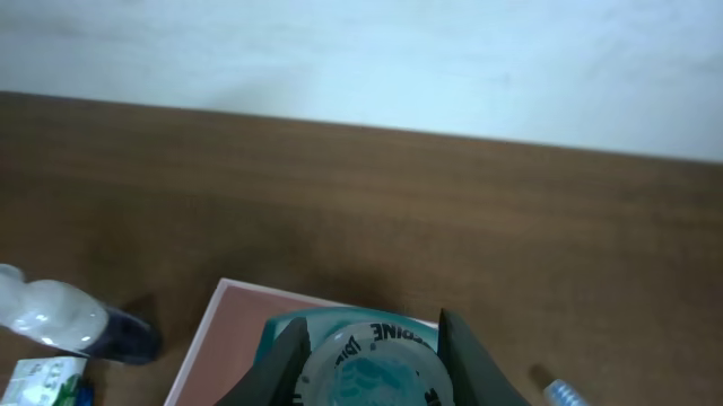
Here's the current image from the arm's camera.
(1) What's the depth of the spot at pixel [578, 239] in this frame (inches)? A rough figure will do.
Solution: 17 in
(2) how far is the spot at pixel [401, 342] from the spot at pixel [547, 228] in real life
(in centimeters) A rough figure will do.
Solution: 42 cm
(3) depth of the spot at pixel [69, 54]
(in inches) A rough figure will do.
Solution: 21 in
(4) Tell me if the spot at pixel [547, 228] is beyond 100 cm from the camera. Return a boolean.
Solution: false
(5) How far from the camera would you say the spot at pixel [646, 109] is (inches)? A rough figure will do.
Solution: 17 in
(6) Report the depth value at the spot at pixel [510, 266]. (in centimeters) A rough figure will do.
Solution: 41 cm
